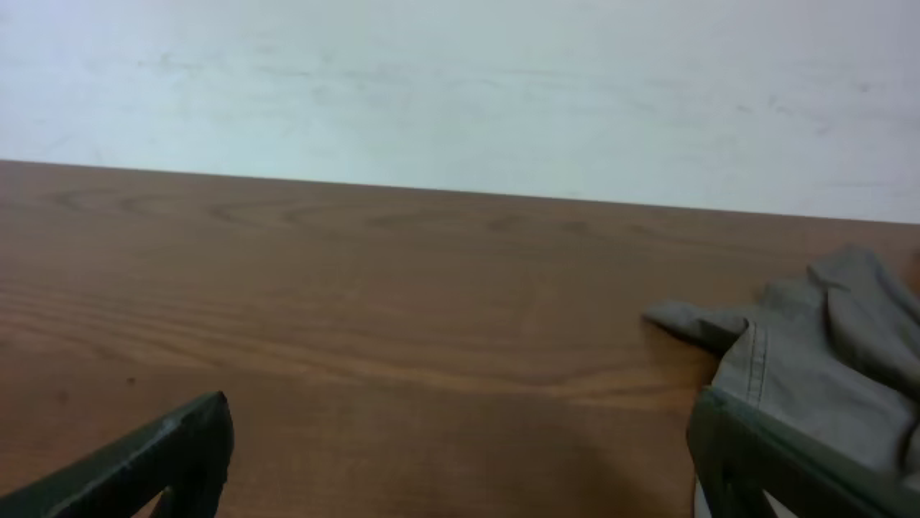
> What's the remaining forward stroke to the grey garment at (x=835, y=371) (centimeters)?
16.0 centimeters in the pointing direction.
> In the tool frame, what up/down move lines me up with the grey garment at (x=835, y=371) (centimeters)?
It's 11.2 centimeters down.
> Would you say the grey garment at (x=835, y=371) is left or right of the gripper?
For the grey garment at (x=835, y=371), it's right.
